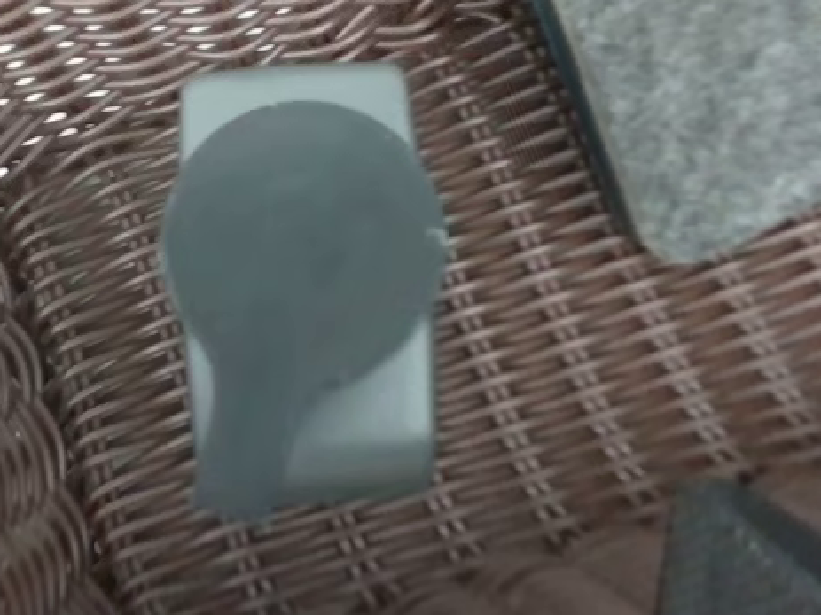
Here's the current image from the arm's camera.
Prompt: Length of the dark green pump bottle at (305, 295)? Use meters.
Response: approx. 0.064 m

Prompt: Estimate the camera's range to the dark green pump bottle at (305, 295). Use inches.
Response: approx. 4.8 in

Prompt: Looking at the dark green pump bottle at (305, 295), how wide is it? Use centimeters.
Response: approx. 3.2 cm

